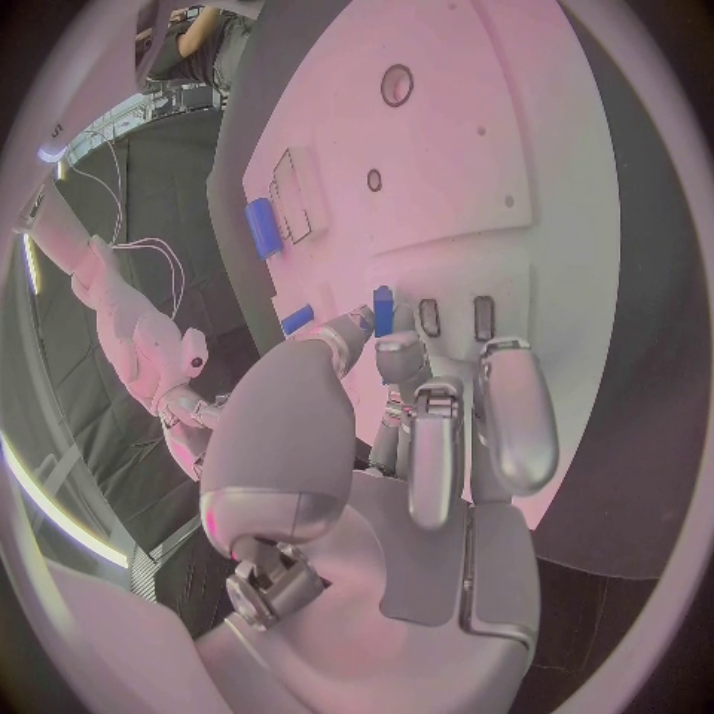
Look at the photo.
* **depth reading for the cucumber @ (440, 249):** can't see any cucumber
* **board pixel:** (446, 165)
